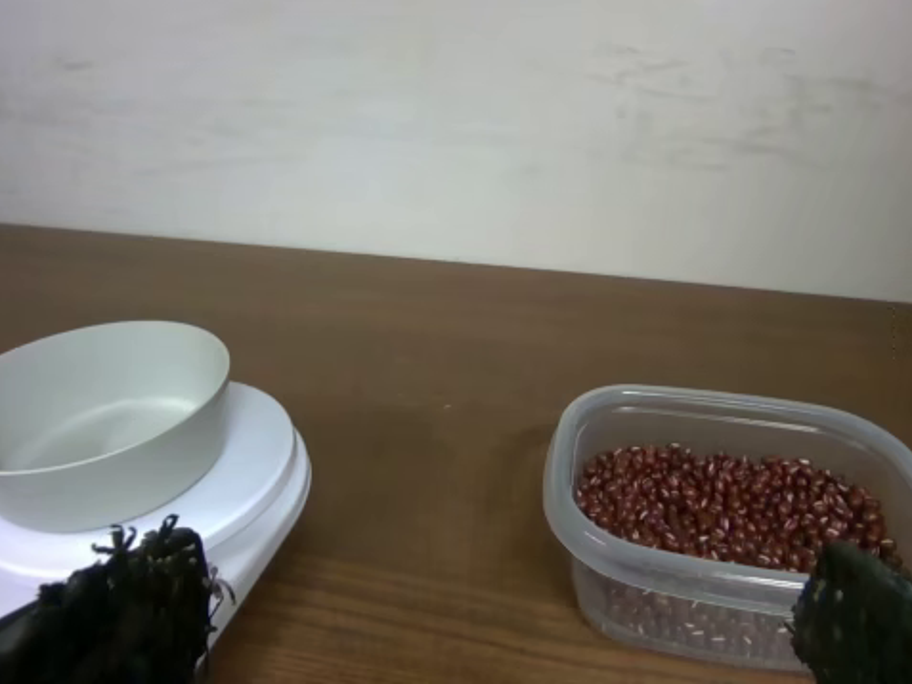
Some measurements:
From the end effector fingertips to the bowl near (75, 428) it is 31.8 centimetres.
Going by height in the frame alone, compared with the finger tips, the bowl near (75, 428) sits higher.
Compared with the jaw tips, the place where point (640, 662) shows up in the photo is lower.
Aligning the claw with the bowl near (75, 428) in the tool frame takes 22.8 centimetres left and 10.3 centimetres down.
